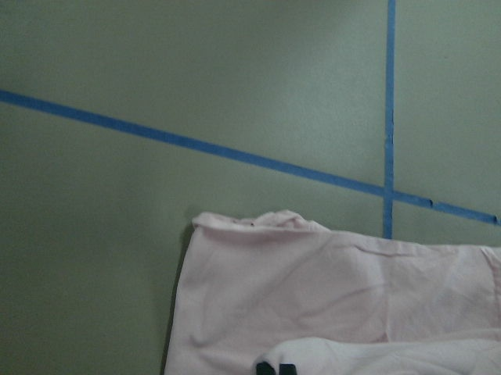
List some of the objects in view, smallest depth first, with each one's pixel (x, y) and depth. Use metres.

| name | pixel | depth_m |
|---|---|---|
| blue tape | [12, 98] | 0.296 |
| pink cloth | [246, 287] | 0.296 |
| blue tape | [388, 190] | 0.356 |
| blue tape | [466, 213] | 0.370 |

